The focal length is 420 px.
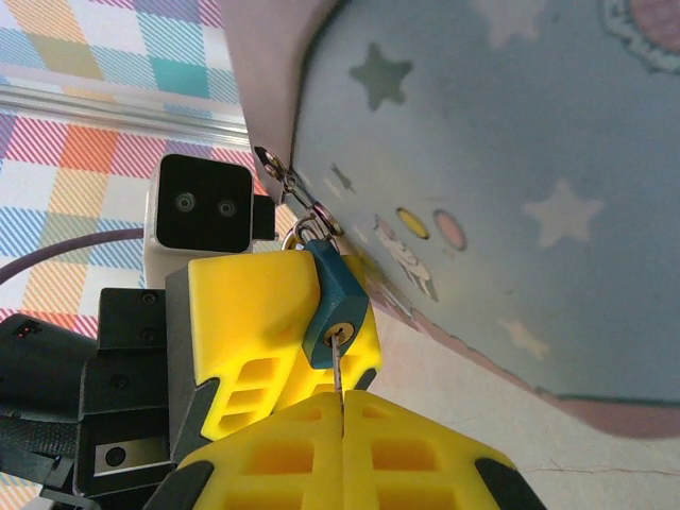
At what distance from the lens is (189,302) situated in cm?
11.2

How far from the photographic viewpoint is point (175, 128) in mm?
801

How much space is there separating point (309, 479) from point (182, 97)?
808 mm

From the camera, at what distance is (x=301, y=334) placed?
10.5 centimetres

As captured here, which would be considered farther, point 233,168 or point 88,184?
point 88,184

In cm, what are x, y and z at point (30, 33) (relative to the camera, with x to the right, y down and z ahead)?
(-45.4, -33.2, 61.7)

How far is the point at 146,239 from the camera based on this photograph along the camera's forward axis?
0.580 feet

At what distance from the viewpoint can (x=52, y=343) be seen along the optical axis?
197 mm

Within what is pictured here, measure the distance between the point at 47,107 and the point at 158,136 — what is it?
7.68 inches

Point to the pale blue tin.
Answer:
[510,159]

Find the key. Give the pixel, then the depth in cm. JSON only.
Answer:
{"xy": [338, 367], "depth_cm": 10.3}

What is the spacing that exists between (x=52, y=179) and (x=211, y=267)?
0.810m

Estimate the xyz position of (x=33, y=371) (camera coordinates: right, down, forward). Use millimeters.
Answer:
(-135, 52, 186)

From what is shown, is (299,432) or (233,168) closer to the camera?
(299,432)

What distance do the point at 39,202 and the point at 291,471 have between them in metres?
0.849

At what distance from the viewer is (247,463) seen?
2.59 inches

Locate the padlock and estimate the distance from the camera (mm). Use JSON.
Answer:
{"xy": [335, 299], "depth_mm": 99}

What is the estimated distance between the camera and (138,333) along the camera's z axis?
0.149 m

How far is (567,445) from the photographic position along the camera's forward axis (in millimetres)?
177

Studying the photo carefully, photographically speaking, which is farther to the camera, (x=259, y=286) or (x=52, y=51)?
(x=52, y=51)
